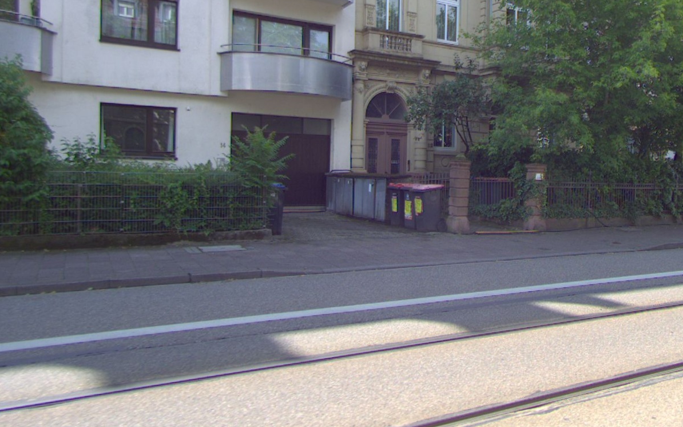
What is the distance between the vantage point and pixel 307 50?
17.9 m

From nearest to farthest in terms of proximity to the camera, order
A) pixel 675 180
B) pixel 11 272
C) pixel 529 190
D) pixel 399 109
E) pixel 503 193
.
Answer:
pixel 11 272
pixel 529 190
pixel 503 193
pixel 675 180
pixel 399 109

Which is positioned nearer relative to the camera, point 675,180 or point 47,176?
point 47,176

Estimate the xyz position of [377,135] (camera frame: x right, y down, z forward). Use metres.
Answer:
(1.25, -2.55, 19.14)

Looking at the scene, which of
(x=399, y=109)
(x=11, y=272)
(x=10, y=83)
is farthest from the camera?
(x=399, y=109)

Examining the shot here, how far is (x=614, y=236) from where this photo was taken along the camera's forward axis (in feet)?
42.3

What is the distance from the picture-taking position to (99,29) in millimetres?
15299

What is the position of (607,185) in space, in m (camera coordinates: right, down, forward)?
(7.64, -0.77, 15.51)

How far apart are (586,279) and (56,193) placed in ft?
28.3

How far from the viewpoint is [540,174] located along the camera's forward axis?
14.4 m

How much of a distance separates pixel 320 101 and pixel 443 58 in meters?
5.12

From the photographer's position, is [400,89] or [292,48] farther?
[400,89]

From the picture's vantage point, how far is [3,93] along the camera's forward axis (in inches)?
366

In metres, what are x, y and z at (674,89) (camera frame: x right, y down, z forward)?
(9.97, -3.55, 15.82)

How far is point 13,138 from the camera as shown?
30.9 ft

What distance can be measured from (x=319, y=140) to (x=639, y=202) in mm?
10065

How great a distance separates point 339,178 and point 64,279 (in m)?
10.2

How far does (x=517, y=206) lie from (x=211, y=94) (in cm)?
912

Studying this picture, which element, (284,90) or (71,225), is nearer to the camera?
(71,225)

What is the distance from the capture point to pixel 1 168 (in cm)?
941

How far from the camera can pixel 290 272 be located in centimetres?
854

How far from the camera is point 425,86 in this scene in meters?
19.5

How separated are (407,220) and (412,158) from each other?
609 cm
